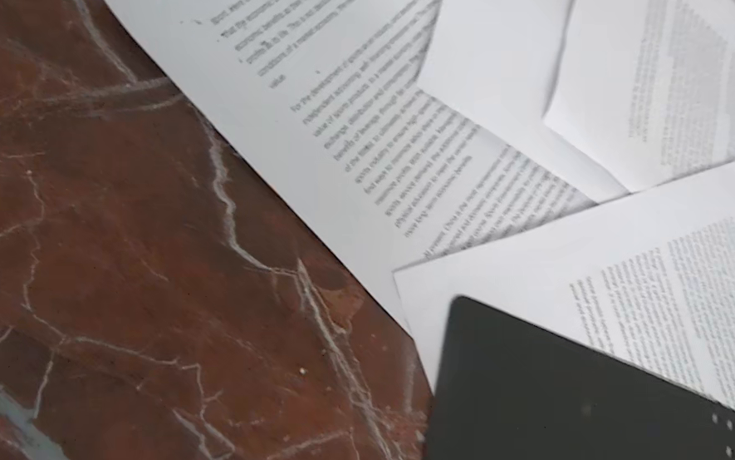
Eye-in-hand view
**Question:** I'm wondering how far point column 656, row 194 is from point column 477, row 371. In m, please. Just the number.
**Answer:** 0.177

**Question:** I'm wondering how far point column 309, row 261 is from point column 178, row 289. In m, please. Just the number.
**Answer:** 0.052

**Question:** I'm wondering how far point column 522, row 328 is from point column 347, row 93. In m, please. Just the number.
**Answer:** 0.133

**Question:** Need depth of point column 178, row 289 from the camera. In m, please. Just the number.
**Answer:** 0.212

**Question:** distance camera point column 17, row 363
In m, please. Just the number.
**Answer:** 0.185

